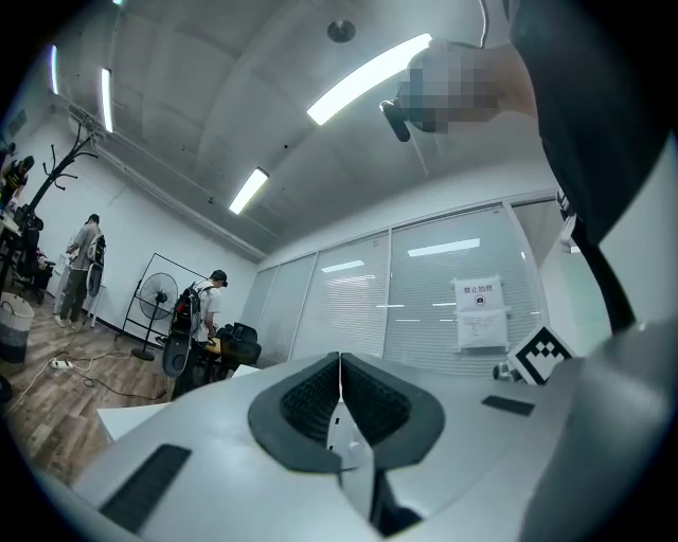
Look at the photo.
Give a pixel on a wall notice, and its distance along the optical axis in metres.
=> (x=483, y=314), 0.87 meters
